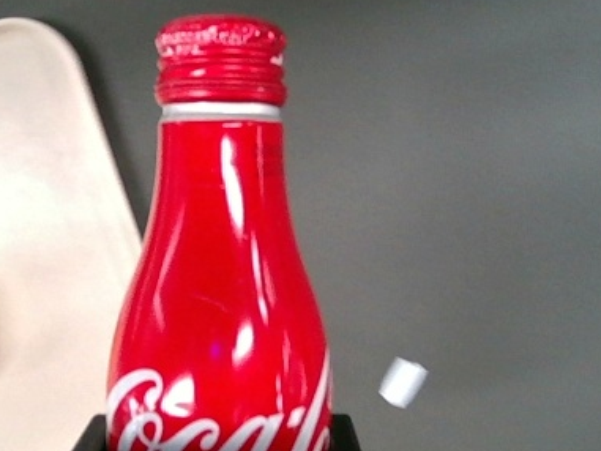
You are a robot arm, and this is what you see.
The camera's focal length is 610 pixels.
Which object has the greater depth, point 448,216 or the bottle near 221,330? point 448,216
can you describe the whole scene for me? a shiny red coca-cola bottle with a red cap fills the middle of the view, with dark gripper parts just showing on either side of it at the bottom. a pale, beige tray or board with a rounded corner is on the left, and a small white block-like piece sits on the dark grey surface to the right.
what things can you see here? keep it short a red coca-cola bottle, a pale tray or board, a small white piece, a dark grey surface and bits of a black gripper.
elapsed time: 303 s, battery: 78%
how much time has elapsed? 303 s
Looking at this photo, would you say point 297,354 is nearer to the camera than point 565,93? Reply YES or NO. YES
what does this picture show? it shows a close-up of a red coca-cola bottle over a dark grey surface, with a pale tray-like object on the left and a small white piece on the right.
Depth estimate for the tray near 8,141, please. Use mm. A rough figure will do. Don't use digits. three hundred thirty-three millimetres
